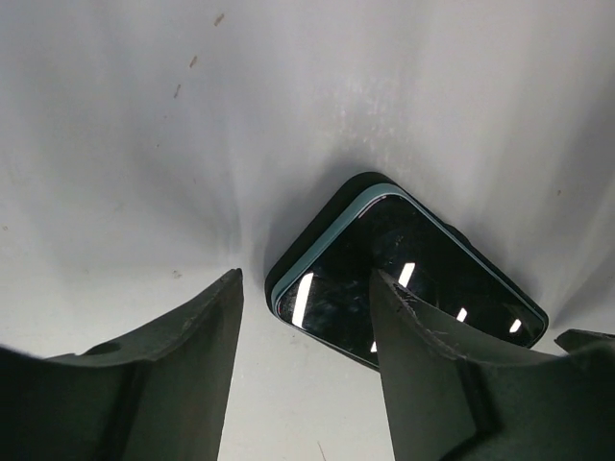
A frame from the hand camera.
Sideways move to line up with the phone, please.
A) 3 cm to the right B) 3 cm to the left

A

